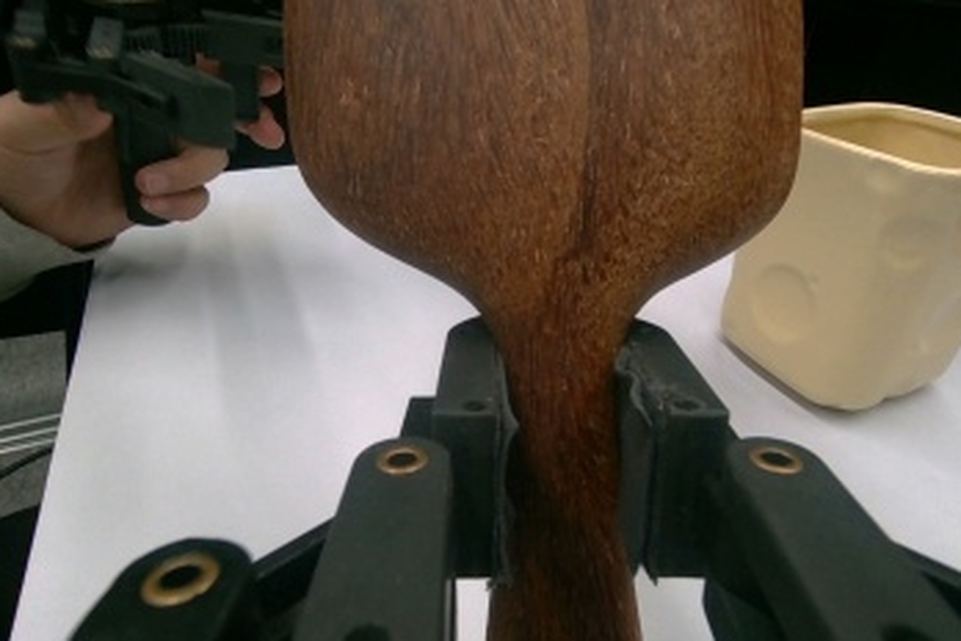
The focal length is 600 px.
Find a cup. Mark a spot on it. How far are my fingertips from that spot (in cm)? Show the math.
Where the fingertips would meet: at (549, 360), depth ≈ 11.2 cm
Cup: at (865, 277), depth ≈ 21.9 cm
Ahead = object depth - fingertip depth = 21.9 - 11.2 = 10.7 cm
Right of the fingertips ≈ 12.5 cm
Down from the fingertips ≈ -2.4 cm
Straight-line distance = sqrt(ahead^2 + right^2 + down^2) = sqrt(10.7^2 + 12.5^2 + (-2.4)^2) = 16.6 cm
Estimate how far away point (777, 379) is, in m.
0.277
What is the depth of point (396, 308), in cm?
32.0
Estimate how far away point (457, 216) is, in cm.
8.6
